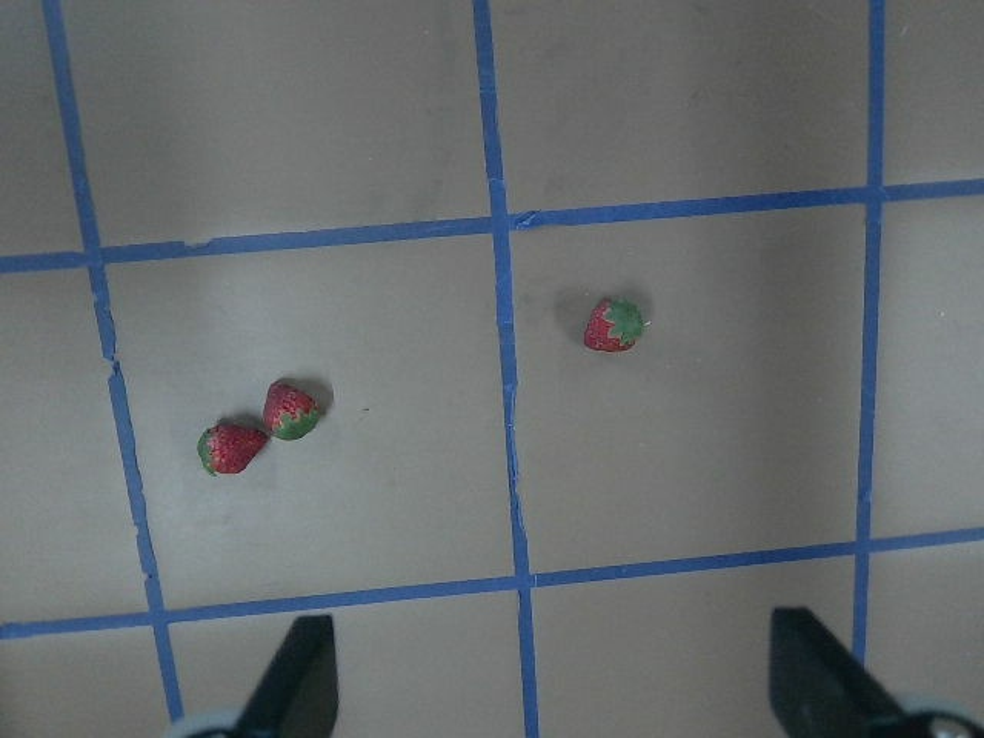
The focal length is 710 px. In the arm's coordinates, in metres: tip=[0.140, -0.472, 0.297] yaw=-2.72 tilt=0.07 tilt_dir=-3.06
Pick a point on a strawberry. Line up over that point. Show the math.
Strawberry: pixel (226, 446)
Spot straight below the gripper: (488, 403)
Gap right in the picture ≈ -0.158 m
Gap up in the picture ≈ -0.016 m
Picture right, in the arm's axes = (cos(yaw), sin(yaw)) = (cos(-2.72), sin(-2.72)) = (-0.912, -0.409)
Picture up, in the arm's axes = (-sin(yaw), cos(yaw)) = (0.409, -0.912)
Move = gap right × picture right + gap up × picture up = -0.158 × (-0.912, -0.409) + (-0.016) × (0.409, -0.912) = (0.138, 0.079) m
New position = tip + move = (0.140, -0.472) + (0.138, 0.079) = (0.278, -0.393) m
Length of the move = √(0.138² + 0.079²) = 0.159 m
Already lined up (within 0.02 m)? 0.159 ≥ 0.02, so no
